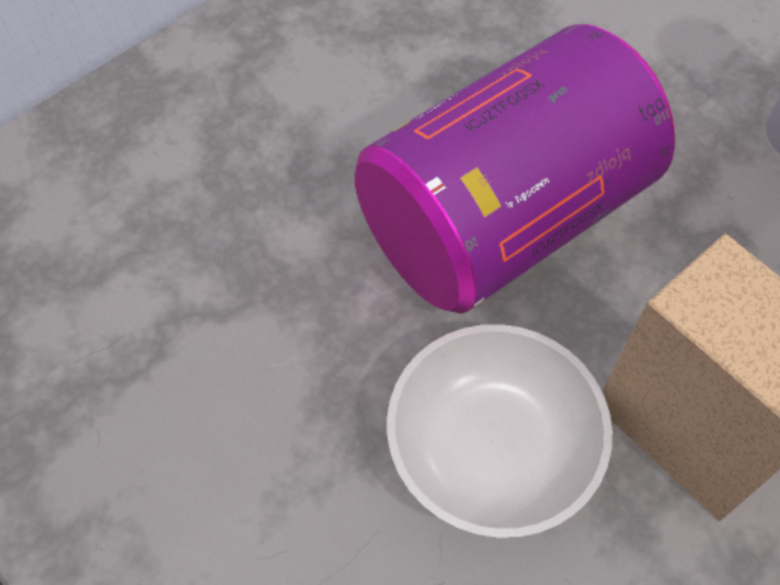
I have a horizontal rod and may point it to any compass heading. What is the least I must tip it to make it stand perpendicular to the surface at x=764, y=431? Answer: around 0°
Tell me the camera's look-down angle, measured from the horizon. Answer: around 61°
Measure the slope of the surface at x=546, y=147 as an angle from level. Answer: around 27°
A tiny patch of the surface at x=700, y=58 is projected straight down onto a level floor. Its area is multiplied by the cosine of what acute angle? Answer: around 0°
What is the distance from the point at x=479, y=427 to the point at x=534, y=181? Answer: around 0.095 m
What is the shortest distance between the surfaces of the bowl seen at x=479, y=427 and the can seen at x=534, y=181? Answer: around 0.006 m
